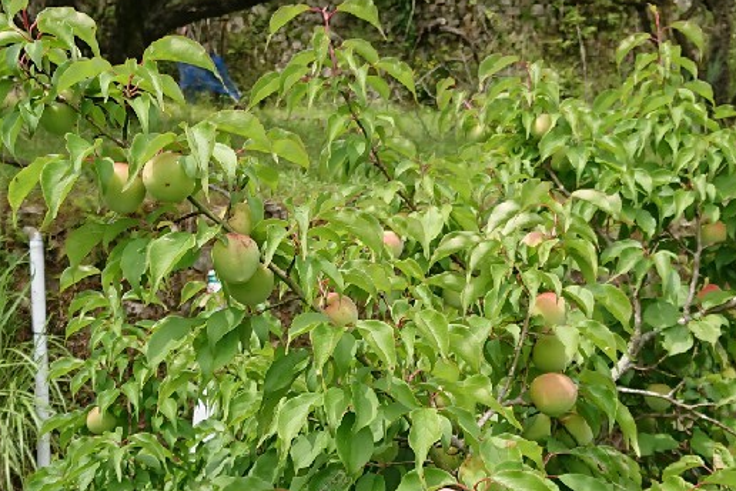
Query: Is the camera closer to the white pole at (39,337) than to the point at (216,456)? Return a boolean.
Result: False
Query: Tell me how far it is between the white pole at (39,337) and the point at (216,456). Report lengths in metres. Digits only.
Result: 1.66
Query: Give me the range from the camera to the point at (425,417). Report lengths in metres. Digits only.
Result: 1.51
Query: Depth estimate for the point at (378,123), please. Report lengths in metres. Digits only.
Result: 2.11
